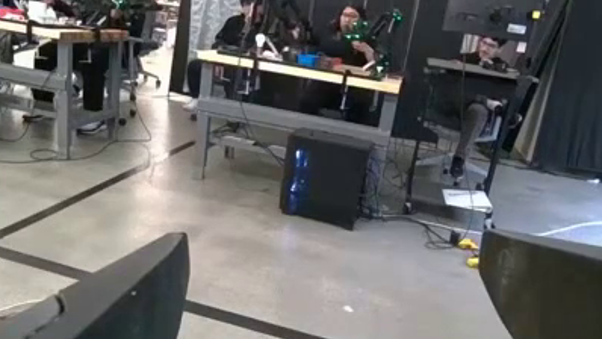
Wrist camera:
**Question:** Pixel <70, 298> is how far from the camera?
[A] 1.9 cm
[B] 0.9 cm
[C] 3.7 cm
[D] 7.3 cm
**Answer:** D

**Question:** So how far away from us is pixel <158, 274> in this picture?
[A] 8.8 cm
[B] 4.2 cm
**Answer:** A

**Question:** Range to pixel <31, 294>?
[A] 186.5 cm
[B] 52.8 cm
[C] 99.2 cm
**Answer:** A

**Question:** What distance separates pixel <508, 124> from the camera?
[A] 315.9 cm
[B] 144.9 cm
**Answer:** A

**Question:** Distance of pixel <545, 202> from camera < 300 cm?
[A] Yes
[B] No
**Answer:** B

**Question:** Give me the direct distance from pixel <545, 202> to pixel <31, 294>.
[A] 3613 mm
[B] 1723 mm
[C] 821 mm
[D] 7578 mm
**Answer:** A

